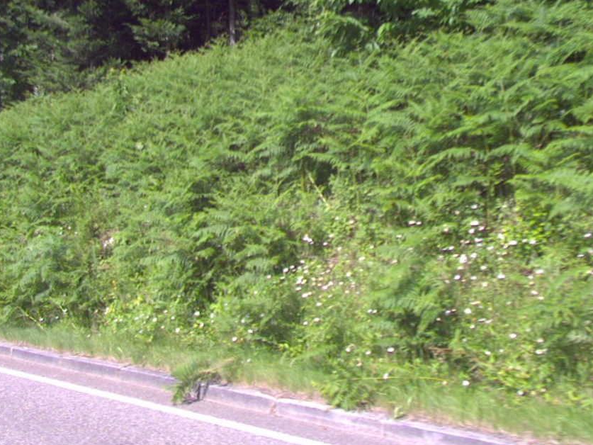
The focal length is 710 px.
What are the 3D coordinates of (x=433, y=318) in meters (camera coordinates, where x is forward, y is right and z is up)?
(5.89, 1.10, -0.75)

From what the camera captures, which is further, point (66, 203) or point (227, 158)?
point (66, 203)

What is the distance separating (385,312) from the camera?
6252 millimetres

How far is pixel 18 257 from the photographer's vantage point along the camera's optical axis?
8686 mm

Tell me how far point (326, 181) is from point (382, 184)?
37.7 inches

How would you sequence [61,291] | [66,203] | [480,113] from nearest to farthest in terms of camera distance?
[480,113] < [61,291] < [66,203]

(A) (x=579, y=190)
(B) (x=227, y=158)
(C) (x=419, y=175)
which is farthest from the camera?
(B) (x=227, y=158)

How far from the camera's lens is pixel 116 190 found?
9.88 m

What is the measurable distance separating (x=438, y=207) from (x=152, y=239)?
12.1 feet

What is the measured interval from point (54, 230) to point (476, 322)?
220 inches

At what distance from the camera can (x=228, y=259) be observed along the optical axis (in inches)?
318

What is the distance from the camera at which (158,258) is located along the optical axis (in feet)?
29.6

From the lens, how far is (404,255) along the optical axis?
6232 millimetres

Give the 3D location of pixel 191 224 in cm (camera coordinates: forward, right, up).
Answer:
(783, -118, -3)

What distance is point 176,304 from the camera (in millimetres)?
7956

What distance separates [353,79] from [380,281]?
124 inches

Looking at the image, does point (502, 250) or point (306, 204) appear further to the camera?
point (306, 204)

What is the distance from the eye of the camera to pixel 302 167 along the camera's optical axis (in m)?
8.75

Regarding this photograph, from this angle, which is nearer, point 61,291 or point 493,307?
point 493,307

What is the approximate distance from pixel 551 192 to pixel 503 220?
800 mm

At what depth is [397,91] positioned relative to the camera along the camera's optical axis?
8422mm

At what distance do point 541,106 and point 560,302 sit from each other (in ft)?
6.37

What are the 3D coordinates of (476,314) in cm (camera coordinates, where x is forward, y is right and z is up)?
(558, 136, -69)
